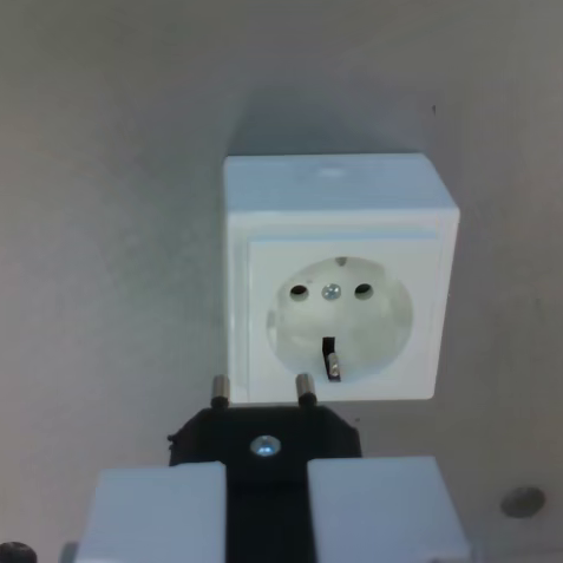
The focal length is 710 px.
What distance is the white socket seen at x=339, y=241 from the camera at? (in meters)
0.185 m.
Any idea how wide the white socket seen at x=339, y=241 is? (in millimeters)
60 mm.
